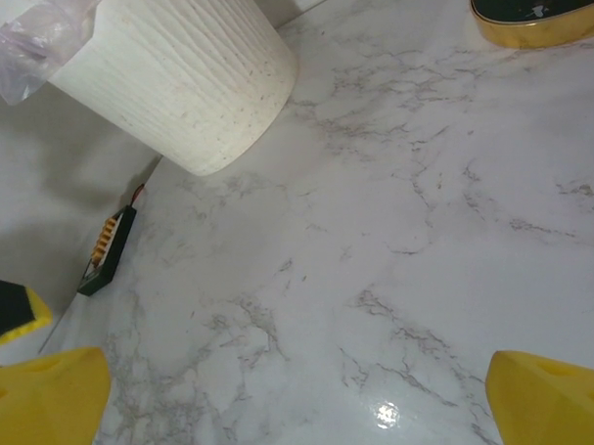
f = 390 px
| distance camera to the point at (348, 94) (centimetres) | 39 |
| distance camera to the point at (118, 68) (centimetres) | 38 |
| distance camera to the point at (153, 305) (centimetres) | 42 |
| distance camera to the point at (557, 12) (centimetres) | 24 |
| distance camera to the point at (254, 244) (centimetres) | 36 |
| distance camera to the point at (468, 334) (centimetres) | 19 |
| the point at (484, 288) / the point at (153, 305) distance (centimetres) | 35 |
